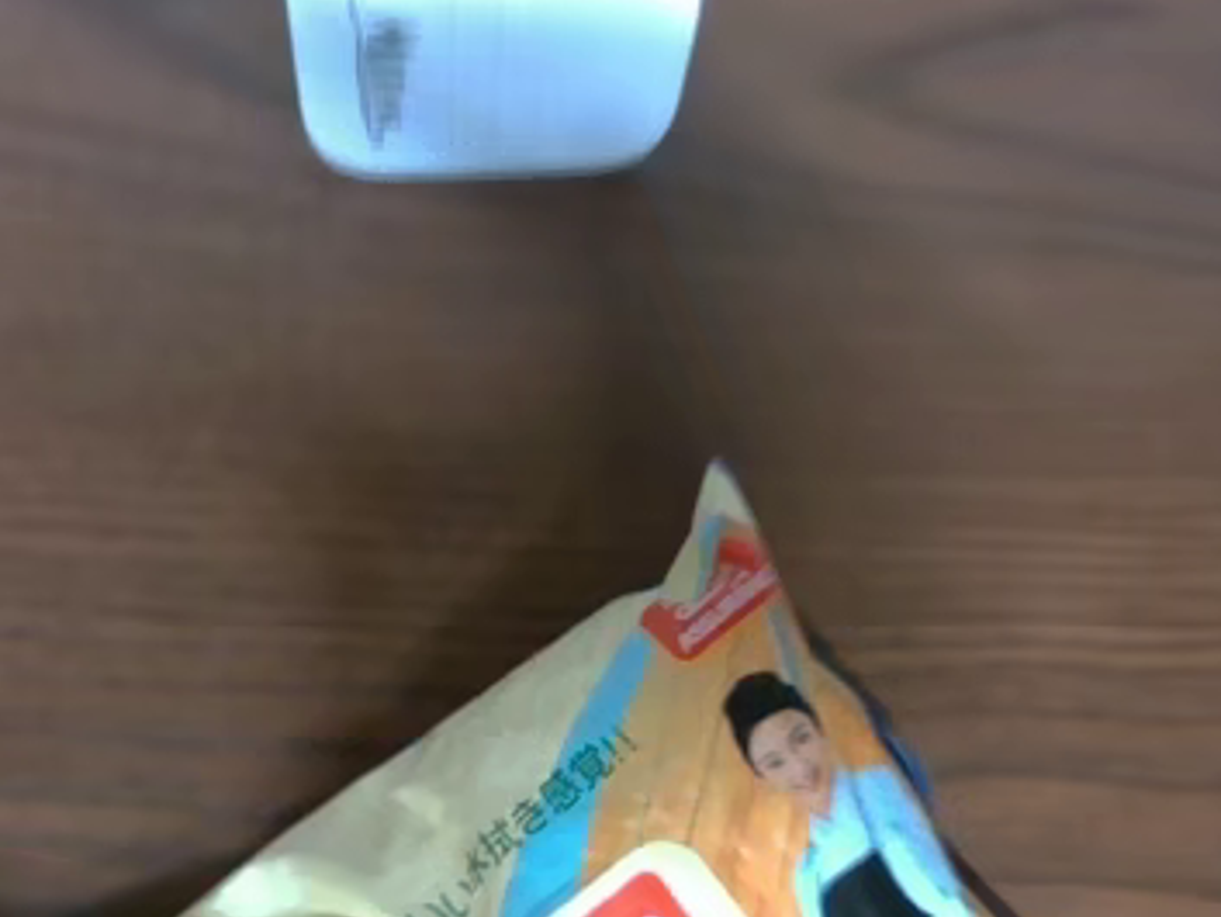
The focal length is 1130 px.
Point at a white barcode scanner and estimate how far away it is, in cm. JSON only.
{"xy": [485, 67], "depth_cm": 24.4}
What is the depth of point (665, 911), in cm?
19.3
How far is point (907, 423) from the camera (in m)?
0.289
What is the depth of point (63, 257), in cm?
25.4
